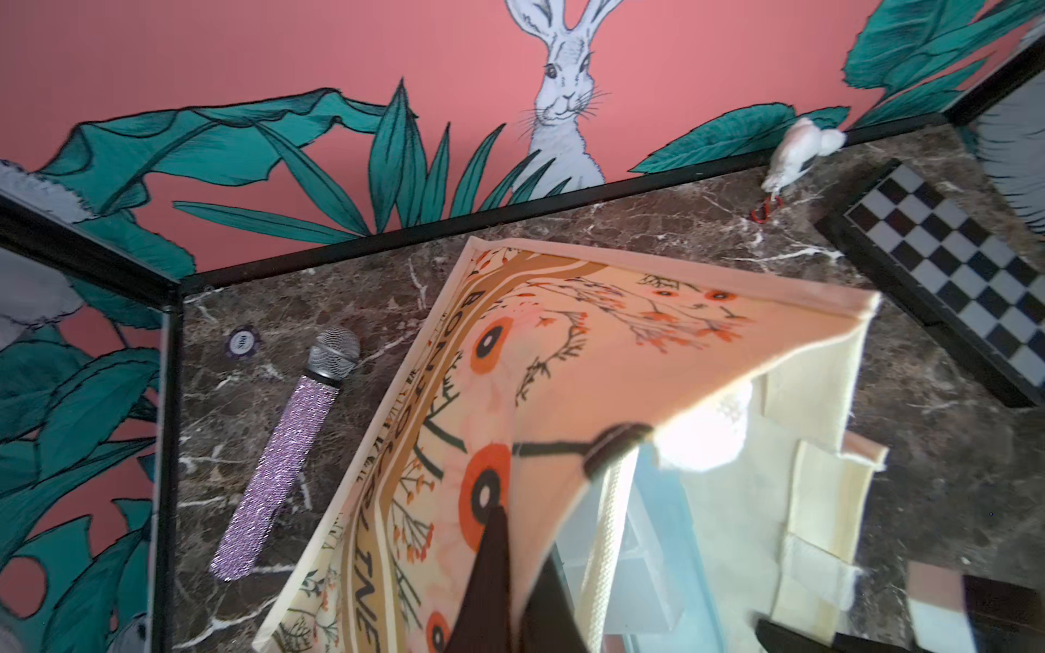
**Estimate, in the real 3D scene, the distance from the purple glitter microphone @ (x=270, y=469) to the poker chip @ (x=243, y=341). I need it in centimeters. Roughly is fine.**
16 cm.

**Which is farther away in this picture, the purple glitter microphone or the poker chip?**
The poker chip.

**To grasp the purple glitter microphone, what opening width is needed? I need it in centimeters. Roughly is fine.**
4 cm.

